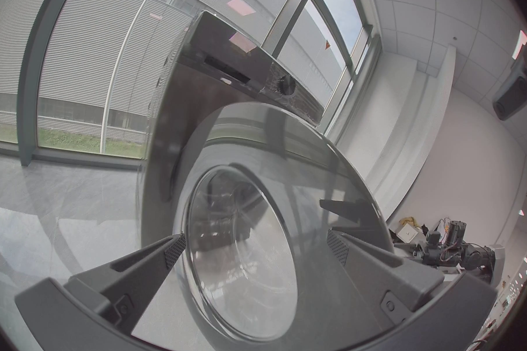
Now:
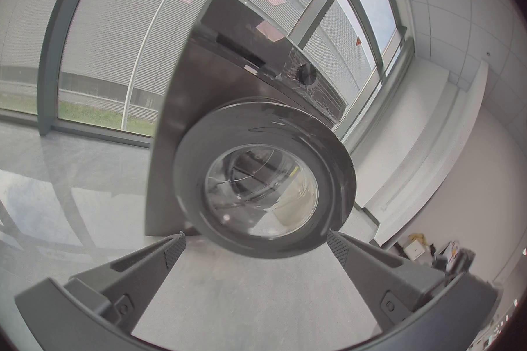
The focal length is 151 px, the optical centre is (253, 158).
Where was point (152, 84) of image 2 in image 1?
[127, 104]
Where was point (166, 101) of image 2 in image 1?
[157, 122]
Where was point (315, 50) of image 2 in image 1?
[288, 58]
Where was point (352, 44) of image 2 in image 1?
[322, 48]
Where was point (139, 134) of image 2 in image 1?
[120, 157]
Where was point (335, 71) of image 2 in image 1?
[308, 76]
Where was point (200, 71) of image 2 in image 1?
[189, 91]
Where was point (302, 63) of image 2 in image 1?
[282, 75]
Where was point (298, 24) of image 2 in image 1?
[270, 34]
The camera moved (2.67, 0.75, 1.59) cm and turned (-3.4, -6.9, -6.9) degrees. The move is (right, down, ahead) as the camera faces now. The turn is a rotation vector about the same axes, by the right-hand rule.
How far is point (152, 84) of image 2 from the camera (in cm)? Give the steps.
Same point in image 1: (127, 104)
Lens distortion: too large to triangulate
Depth ≈ 78.0 cm
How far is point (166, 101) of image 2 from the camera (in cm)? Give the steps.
Same point in image 1: (157, 122)
Lens distortion: too large to triangulate
Depth ≈ 27.1 cm
